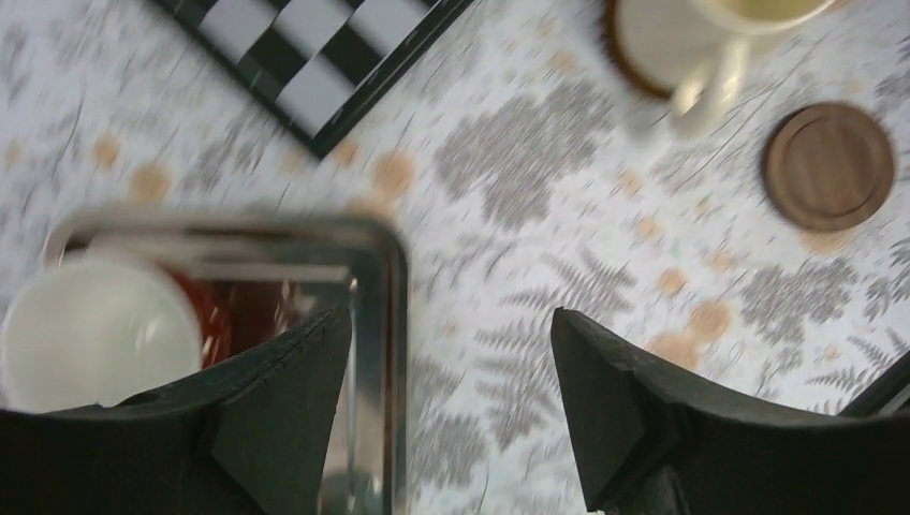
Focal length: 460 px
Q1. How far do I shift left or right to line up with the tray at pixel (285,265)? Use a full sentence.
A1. The left/right displacement of the tray at pixel (285,265) relative to the tool tip is 0.122 metres left.

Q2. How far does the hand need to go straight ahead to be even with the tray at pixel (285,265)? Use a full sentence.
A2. The fingertips would draw even with the tray at pixel (285,265) after a forward move of 0.130 metres.

